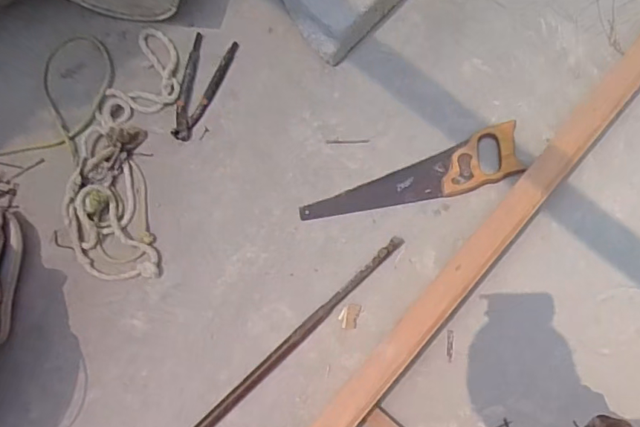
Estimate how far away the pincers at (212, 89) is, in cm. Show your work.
Edges: (236, 41), (176, 139)
True size ~ 21.4 cm
Size in the image = sqrt((236 - 176)**2 + (139 - 41)**2) = 115 px
Focal length ~ 490 px
Distance = focal length * true size / size in the image = 490 * 21.4 / 115 = 91.2 cm
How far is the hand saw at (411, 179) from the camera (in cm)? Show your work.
Edges: (301, 220), (514, 131)
True size ~ 41.1 cm
Size in the image = sqrt((514 - 301)**2 + (220 - 131)**2) = 231 px
Distance = focal length * true size / size in the image = 490 * 41.1 / 231 = 87.2 cm
